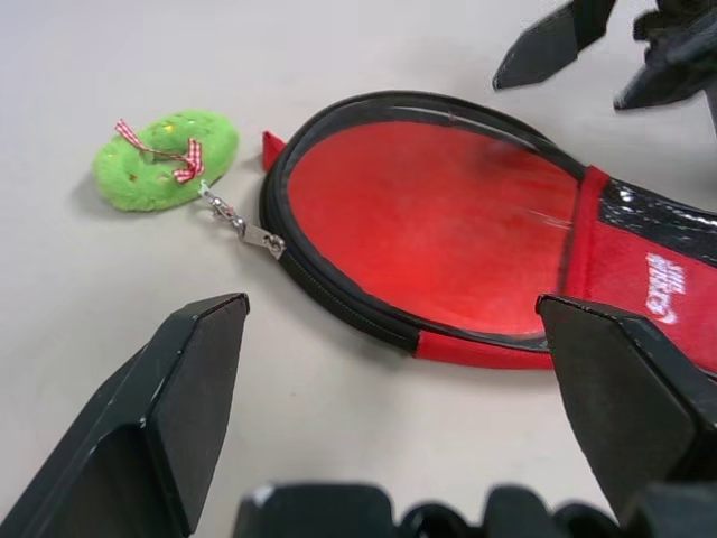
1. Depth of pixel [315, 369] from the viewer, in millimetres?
178 mm
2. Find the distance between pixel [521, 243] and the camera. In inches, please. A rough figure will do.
8 in
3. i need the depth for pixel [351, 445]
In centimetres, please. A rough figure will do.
16 cm
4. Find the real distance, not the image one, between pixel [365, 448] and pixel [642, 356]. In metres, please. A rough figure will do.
0.11 m
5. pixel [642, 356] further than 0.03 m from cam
yes
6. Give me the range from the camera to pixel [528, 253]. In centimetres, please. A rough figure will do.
21 cm
